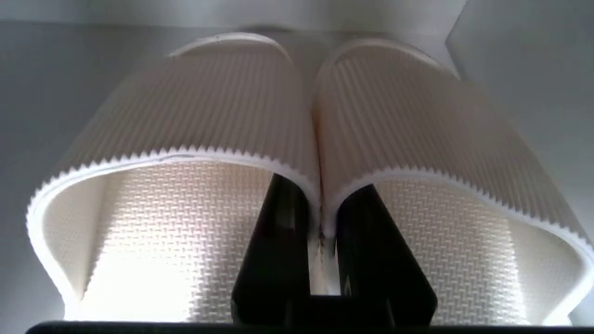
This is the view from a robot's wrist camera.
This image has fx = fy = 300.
**Where along the depth axis is the point at 43,289, counting from the camera? Use centimetres. A rough figure will do. Number only.**
16

